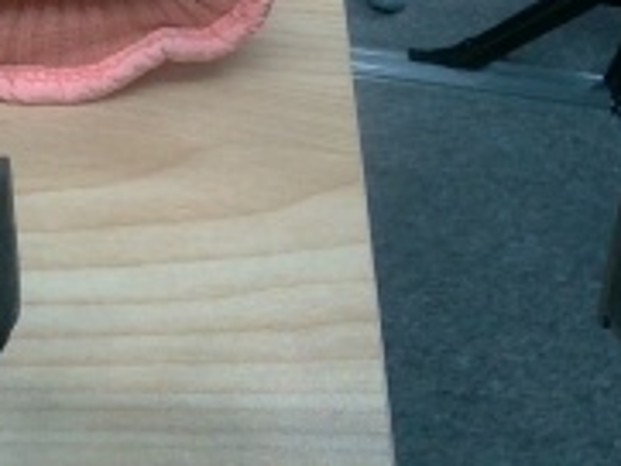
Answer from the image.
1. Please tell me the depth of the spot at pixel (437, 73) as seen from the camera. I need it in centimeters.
130.2
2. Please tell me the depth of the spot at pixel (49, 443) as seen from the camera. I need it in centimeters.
12.6
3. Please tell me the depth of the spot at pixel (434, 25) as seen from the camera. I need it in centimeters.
139.3
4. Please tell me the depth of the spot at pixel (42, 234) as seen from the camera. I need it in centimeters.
15.5
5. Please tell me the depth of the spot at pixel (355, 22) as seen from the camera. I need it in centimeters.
136.1
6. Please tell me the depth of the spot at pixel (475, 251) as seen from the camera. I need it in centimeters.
103.6
